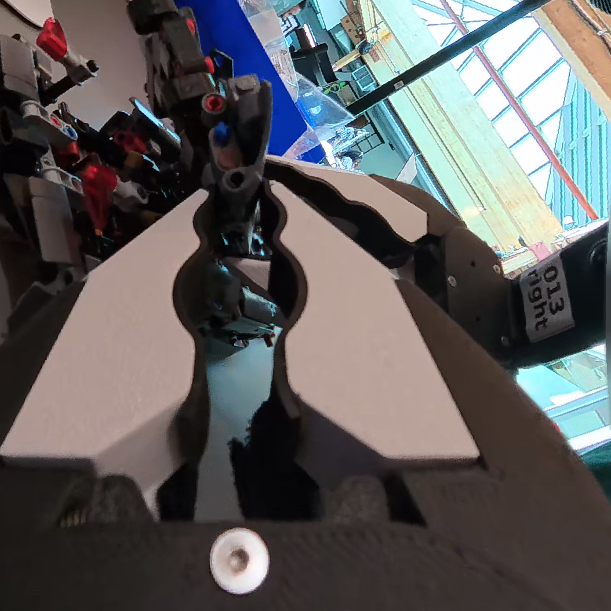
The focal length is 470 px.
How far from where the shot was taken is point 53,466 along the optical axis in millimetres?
62

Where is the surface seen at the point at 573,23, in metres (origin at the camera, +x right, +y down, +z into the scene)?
(2.216, -2.396, 3.940)

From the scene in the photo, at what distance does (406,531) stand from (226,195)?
0.300 ft

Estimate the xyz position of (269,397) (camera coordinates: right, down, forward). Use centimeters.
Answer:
(-2.6, 5.8, 32.2)

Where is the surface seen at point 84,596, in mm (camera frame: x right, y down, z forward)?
(-23, 28, 49)

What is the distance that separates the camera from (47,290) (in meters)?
0.131

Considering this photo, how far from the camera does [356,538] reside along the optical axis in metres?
0.057

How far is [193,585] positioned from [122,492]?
0.015m

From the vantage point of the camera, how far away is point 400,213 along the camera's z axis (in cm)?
23.4

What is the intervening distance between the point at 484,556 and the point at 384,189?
0.193 m

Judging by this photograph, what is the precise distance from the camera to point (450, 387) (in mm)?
79

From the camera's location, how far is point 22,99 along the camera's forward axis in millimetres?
148

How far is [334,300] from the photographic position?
92 millimetres

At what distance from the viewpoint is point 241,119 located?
0.119m

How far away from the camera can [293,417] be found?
0.073m
